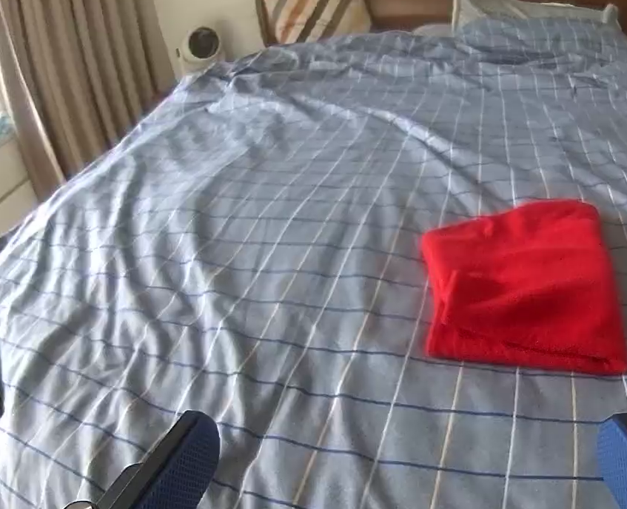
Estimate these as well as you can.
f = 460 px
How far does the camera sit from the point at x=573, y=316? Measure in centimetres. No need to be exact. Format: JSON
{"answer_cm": 34}
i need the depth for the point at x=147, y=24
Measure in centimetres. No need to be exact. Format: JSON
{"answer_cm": 212}
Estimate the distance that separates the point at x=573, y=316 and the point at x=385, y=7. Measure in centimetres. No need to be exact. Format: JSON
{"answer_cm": 167}
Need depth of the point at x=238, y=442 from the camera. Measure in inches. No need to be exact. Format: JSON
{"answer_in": 14}
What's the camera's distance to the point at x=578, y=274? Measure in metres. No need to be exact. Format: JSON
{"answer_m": 0.38}
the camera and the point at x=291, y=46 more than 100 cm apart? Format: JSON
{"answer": true}
